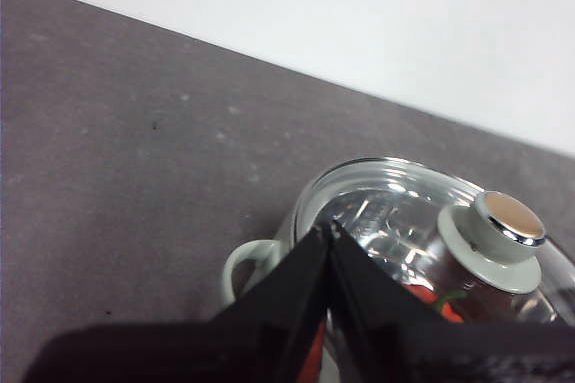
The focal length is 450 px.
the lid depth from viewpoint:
27.4 cm.
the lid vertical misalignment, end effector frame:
8.2 cm down.
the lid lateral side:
Right.
